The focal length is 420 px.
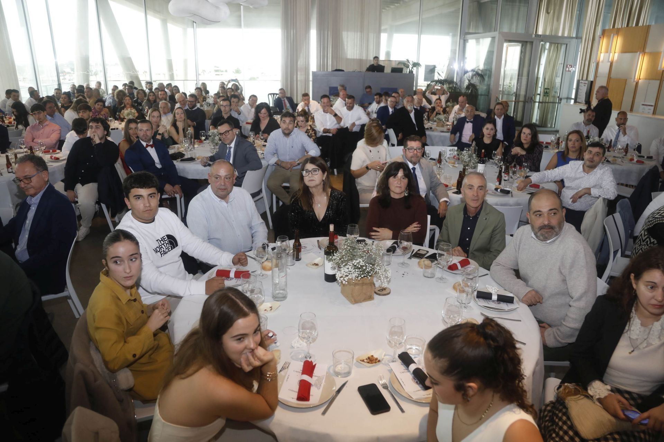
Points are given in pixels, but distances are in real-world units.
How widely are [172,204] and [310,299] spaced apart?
194 inches

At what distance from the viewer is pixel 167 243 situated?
2.85 meters

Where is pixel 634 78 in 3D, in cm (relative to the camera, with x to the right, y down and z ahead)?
(769, -363, 1080)

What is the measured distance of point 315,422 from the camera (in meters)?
1.53

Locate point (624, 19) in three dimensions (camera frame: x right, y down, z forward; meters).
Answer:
(7.96, -5.49, 11.56)

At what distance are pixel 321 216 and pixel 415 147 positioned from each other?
60.9 inches

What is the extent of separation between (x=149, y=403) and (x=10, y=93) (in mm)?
10600

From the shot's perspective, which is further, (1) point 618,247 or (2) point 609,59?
(2) point 609,59

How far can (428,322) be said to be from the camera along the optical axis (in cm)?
210

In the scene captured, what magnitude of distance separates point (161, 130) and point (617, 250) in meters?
6.50

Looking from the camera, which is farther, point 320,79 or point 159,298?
point 320,79

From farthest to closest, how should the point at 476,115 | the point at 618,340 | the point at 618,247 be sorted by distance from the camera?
the point at 476,115 → the point at 618,247 → the point at 618,340

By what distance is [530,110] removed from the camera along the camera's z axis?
13375mm

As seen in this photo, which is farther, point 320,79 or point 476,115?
point 320,79

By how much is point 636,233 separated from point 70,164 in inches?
239

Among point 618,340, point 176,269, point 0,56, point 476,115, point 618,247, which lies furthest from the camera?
point 0,56

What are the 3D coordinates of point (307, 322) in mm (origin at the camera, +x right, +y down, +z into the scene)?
(-109, 451, 1891)

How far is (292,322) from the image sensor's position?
82.5 inches

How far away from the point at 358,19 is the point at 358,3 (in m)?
0.52

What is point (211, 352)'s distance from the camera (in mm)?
1537

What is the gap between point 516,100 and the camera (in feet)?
43.3

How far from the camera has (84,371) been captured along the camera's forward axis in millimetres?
1568

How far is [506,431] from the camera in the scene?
4.40 feet
